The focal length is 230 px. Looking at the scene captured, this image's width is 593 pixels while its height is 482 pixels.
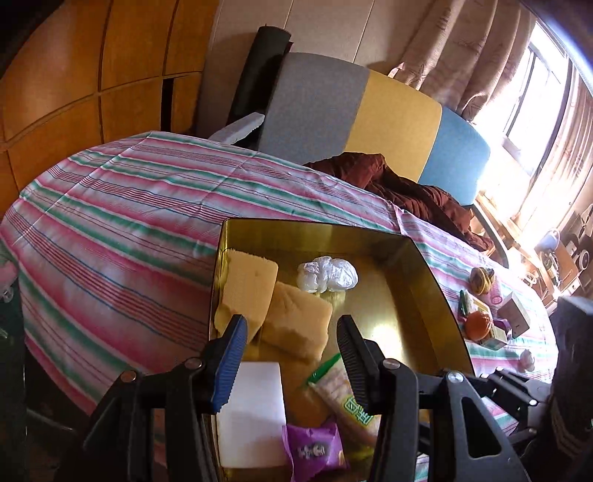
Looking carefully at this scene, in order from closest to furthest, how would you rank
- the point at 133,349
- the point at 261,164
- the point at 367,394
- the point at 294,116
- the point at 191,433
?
the point at 191,433 → the point at 367,394 → the point at 133,349 → the point at 261,164 → the point at 294,116

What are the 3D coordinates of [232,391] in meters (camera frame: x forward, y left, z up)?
(0.162, 0.049, -0.110)

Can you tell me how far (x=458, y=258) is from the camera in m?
0.436

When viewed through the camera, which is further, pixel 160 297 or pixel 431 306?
pixel 431 306

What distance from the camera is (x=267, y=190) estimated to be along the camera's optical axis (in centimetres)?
40.8

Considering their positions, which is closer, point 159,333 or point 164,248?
point 159,333

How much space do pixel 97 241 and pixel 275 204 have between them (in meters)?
0.302

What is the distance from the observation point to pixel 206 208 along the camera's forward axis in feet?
1.116

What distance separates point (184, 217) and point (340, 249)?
24.0 cm

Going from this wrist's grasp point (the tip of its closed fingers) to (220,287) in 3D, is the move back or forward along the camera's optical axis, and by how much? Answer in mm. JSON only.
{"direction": "forward", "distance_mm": 61}

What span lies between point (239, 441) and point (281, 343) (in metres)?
0.102

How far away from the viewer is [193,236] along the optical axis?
0.297m

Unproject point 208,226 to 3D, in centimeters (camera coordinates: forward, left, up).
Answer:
(31.6, 12.2, 4.8)

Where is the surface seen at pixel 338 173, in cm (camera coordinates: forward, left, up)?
(58.3, -12.8, 23.4)

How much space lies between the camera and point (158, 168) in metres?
0.397

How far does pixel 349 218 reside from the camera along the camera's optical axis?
40.4 centimetres

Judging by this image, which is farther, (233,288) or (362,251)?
(362,251)

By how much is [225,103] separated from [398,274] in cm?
129.1

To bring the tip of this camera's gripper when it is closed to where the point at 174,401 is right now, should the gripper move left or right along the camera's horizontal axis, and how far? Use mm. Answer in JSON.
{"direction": "left", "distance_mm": 37}

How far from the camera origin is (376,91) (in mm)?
736

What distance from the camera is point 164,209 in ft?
1.049

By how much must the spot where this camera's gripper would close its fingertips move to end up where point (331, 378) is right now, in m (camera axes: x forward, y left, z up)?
(0.054, -0.036, -0.073)

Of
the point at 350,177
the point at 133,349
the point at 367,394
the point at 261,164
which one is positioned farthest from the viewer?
the point at 350,177

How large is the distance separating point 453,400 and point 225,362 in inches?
3.37

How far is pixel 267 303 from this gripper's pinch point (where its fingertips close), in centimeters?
8.0

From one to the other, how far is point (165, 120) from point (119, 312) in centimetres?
106.9

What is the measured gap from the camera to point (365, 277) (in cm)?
31.5
